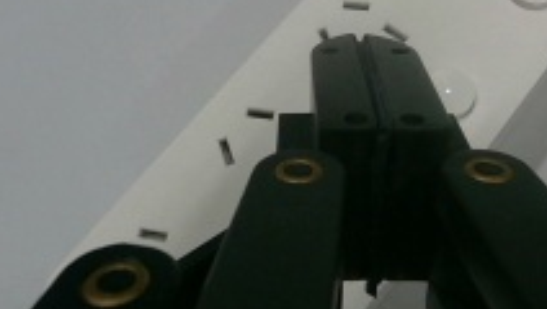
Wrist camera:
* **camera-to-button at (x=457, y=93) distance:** 0.146 meters
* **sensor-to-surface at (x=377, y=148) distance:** 0.084 meters
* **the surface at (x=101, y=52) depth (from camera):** 0.206 meters
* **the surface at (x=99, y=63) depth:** 0.205 meters
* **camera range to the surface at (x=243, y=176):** 0.151 meters
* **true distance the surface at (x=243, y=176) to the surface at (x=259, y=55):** 0.036 meters
